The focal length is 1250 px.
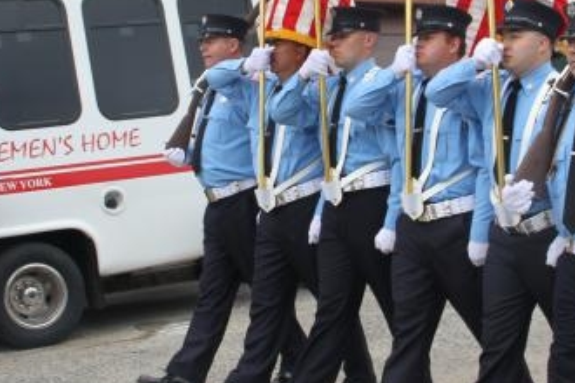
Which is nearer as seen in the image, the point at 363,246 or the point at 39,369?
the point at 363,246

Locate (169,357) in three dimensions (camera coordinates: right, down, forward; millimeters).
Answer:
(-757, 1069, 8198)

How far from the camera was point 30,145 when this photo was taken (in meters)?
8.93

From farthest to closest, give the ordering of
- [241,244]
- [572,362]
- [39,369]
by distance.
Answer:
[39,369] > [241,244] > [572,362]

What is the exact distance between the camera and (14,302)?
8.91 meters

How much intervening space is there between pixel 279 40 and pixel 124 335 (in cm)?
345

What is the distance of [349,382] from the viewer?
261 inches

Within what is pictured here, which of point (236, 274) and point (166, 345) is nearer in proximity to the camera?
point (236, 274)

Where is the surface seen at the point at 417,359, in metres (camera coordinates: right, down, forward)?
(0.55, 0.71, 5.32)

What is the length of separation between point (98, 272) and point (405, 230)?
422 centimetres

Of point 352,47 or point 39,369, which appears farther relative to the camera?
point 39,369

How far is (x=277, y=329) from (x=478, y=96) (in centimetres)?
171

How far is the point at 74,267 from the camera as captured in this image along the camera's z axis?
906cm

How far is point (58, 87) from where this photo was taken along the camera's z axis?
911 cm

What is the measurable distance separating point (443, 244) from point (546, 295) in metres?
0.56

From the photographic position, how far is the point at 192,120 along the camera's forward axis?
7229mm

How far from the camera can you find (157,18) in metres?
9.51

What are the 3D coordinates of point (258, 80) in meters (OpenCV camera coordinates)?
(-0.15, -0.59, 6.62)

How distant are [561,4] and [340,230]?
146 centimetres

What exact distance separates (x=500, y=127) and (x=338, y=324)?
4.42 ft

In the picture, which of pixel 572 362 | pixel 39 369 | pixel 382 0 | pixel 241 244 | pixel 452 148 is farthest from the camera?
pixel 382 0

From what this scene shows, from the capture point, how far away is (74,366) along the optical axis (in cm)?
815

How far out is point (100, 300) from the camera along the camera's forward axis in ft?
30.4
